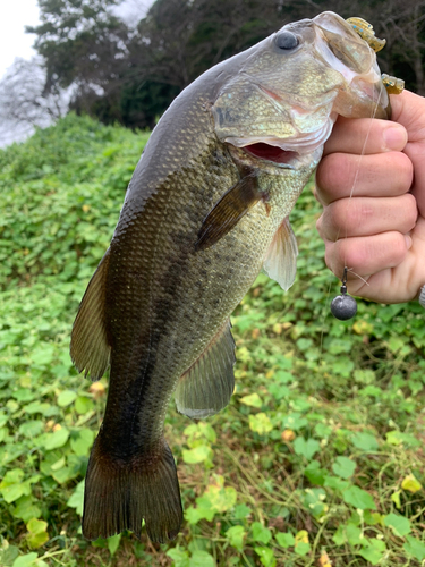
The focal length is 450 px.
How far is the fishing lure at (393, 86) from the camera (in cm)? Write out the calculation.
Edge pixels: (363, 18), (346, 319)
Real size ≈ 13.3 cm
Size in pixels = √((363 - 346)² + (319 - 18)²) = 301 px
Distance from the camera = focal length · real size / size in pixels = 450 · 13.3 / 301 = 19.9 cm
